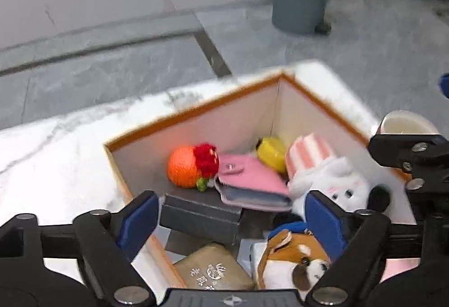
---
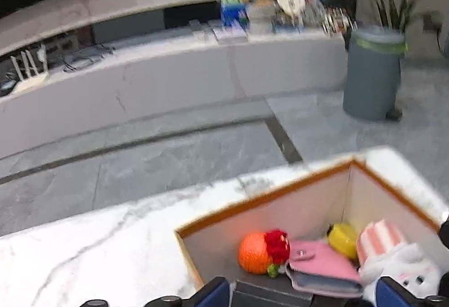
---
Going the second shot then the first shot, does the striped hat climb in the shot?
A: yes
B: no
A
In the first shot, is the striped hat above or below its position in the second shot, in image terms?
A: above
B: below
A
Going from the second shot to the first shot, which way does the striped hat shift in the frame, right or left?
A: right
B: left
B
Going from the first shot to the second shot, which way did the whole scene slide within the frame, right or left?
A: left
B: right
B
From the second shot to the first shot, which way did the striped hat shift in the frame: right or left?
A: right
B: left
B
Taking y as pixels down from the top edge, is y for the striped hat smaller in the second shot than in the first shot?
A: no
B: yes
A
